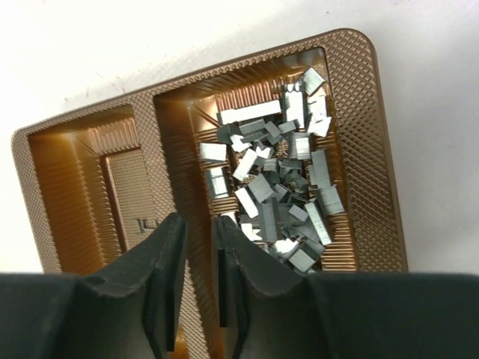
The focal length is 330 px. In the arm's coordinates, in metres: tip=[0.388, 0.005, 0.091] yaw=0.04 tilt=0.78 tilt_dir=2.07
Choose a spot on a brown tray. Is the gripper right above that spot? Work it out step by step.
Brown tray: at (108, 166)
Going straight down, the gripper lands at: (244, 186)
Error right in the image ≈ -0.120 m
Error up in the image ≈ 0.005 m
Image right, in the arm's axes = (cos(yaw), sin(yaw)) = (cos(0.04), sin(0.04)) = (0.999, 0.040)
Image up, in the arm's axes = (-sin(yaw), cos(yaw)) = (-0.040, 0.999)
Move = error right × image right + error up × image up = -0.120 × (0.999, 0.040) + 0.005 × (-0.040, 0.999) = (-0.120, 0.000) m
Goal = tip + move = (0.388, 0.005) + (-0.120, 0.000) = (0.268, 0.005) m
Distance to move = √((-0.120)² + 0.000²) = 0.120 m
Lined up (within 0.02 m)? 0.120 ≥ 0.02, so no
